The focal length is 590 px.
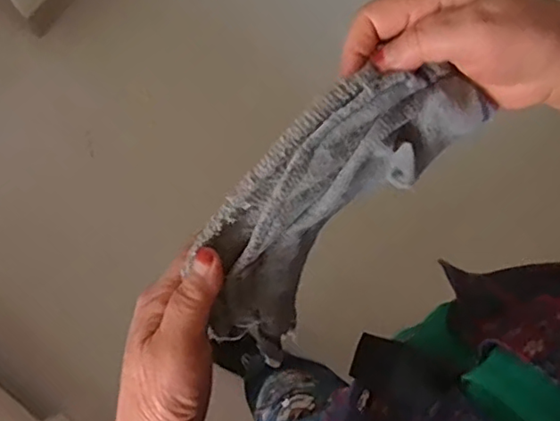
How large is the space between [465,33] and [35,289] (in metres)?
1.822

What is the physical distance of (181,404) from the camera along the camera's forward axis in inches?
12.29

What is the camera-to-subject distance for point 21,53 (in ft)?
5.585

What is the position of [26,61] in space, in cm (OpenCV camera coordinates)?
(-73.6, -43.1, 171.7)

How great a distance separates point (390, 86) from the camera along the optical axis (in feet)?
1.041

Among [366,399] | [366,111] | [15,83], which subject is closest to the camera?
[366,111]

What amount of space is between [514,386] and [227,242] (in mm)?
162

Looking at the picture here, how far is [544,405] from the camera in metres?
0.223

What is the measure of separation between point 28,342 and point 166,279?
66.60 inches

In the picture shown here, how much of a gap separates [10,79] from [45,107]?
0.410 ft

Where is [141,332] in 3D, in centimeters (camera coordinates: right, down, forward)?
(-7.5, 6.6, 32.0)

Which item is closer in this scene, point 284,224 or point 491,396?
point 491,396

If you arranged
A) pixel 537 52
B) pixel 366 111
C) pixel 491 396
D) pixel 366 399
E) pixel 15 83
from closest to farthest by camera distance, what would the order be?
pixel 491 396 < pixel 537 52 < pixel 366 111 < pixel 366 399 < pixel 15 83

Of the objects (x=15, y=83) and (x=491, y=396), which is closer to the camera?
(x=491, y=396)

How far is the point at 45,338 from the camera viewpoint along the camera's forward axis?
1.859 m

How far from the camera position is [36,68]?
1739mm

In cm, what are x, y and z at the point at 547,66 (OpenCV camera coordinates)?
(13.7, -7.4, 30.3)

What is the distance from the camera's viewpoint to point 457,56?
302 mm

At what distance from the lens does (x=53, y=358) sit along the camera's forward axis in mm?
1856

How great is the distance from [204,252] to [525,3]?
20.8 centimetres

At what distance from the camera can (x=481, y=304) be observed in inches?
14.70

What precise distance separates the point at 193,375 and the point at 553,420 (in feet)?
0.576

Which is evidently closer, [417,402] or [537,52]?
[537,52]
